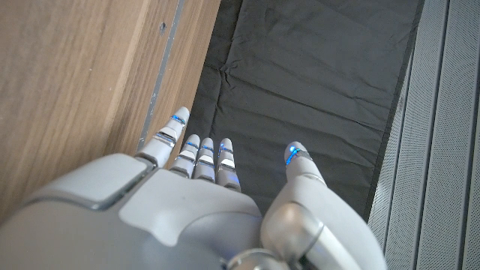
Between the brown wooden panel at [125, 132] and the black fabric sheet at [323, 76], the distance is 74.5 centimetres.
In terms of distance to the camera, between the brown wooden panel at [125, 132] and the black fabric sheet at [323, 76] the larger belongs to the black fabric sheet.
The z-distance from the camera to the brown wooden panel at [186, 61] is 35.0 centimetres.
